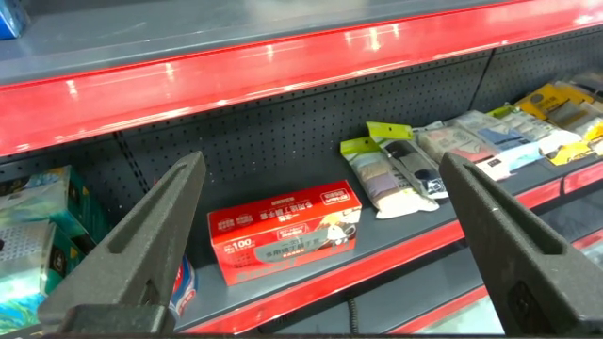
The real-world length of the red box near <279, 232> comes to approximately 23.6 cm.
The distance between the lens and the teal box near <40, 255> is 36.6 cm.
The red box near <279, 232> and the teal box near <40, 255> sit about 30.1 cm from each other.
